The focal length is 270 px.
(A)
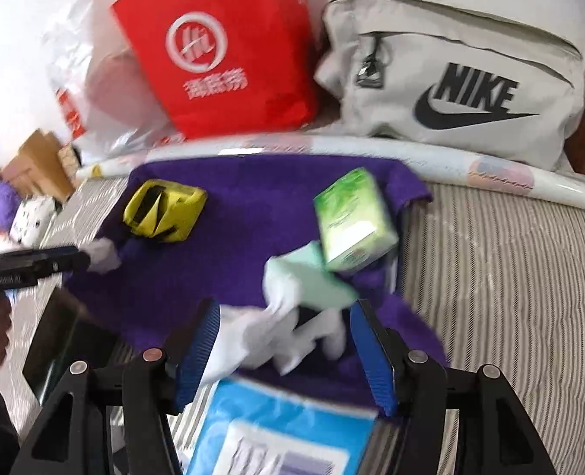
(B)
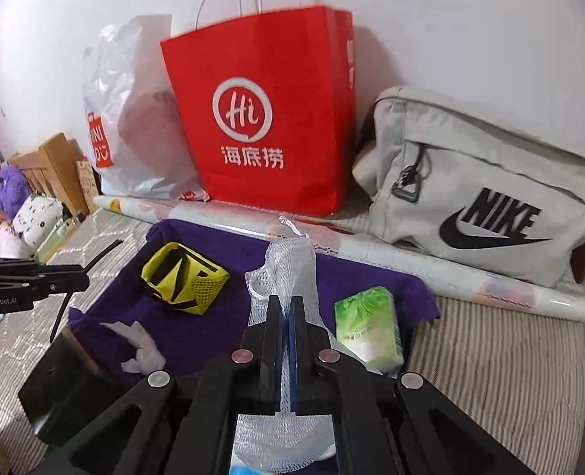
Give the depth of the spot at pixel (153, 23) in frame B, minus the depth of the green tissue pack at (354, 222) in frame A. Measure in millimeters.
68 mm
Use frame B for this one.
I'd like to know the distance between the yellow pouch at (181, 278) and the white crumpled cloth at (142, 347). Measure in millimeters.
97 mm
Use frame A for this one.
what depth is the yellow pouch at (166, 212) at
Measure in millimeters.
261 mm
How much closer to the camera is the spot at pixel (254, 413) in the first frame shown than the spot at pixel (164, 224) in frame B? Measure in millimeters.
222 mm
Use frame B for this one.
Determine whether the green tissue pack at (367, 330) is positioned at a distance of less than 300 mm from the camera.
yes
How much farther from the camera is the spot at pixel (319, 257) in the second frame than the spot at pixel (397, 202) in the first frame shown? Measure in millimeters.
75 mm
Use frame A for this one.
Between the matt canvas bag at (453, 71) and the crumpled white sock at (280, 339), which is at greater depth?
the matt canvas bag
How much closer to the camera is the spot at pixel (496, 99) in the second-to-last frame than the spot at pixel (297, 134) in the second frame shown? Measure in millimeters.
116 mm
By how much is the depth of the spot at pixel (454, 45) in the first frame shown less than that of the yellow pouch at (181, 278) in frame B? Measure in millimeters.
120 mm
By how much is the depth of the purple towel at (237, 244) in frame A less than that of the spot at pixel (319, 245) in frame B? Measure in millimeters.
38 mm
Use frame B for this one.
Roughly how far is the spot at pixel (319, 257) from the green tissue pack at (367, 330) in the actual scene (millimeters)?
98 mm
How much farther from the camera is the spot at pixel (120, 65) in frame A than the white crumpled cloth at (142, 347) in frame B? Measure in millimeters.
70 mm
